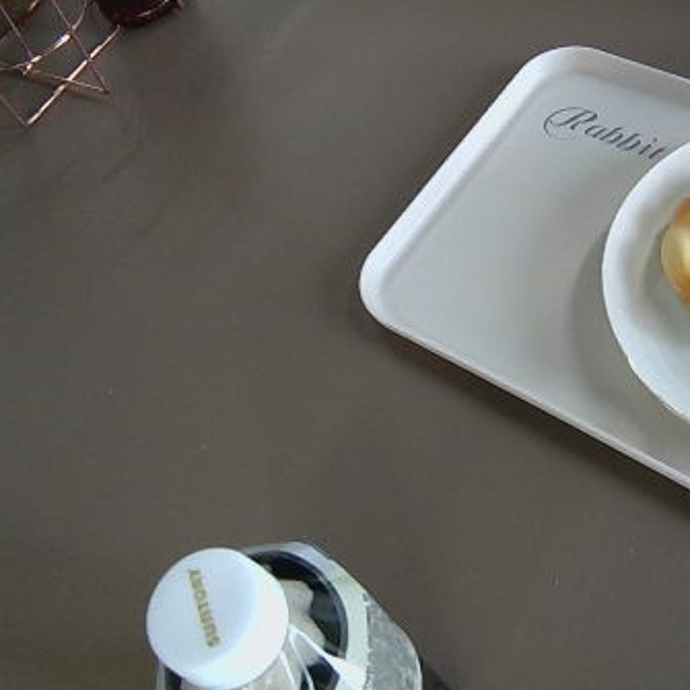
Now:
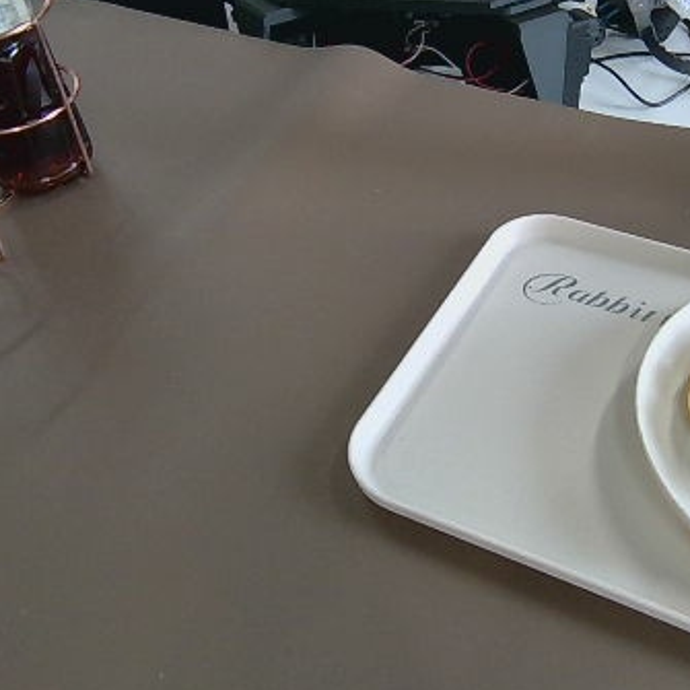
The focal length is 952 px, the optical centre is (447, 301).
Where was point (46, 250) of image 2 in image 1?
[143, 82]
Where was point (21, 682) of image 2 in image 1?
[107, 444]
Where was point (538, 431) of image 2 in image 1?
[529, 263]
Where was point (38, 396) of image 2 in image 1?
[130, 217]
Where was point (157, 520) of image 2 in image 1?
[211, 325]
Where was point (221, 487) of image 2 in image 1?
[262, 300]
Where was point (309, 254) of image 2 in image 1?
[360, 86]
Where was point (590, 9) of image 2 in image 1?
out of view
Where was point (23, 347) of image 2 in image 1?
[121, 172]
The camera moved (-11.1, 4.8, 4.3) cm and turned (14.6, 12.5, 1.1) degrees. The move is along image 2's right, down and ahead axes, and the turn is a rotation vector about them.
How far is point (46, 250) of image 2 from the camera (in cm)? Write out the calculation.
Same point in image 1: (143, 82)
Lens distortion: small
Corrected for the turn = (143, 82) rotated by (-14.6, -12.5, -1.1) degrees = (-98, 328)
Parallax in x = -98 - 46 = -144 px
Pixels from centre = -98 - 447 = -545 px
Depth = (focal length * move right - pixels from centre * move ahead) / parallax = (952 * (-11.1) - (-545) * 4.3) / (-144) = (-10567.2 - (-2343.5)) / (-144) = -8223.7 / (-144) = 57.1 cm
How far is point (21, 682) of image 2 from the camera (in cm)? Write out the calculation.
Same point in image 1: (107, 444)
Lens distortion: small
Corrected for the turn = (107, 444) rotated by (-14.6, -12.5, -1.1) degrees = (-188, 754)
Parallax in x = -188 - 21 = -209 px
Pixels from centre = -188 - 447 = -635 px
Depth = (focal length * move right - pixels from centre * move ahead) / parallax = (952 * (-11.1) - (-635) * 4.3) / (-209) = (-10567.2 - (-2730.5)) / (-209) = -7836.7 / (-209) = 37.5 cm
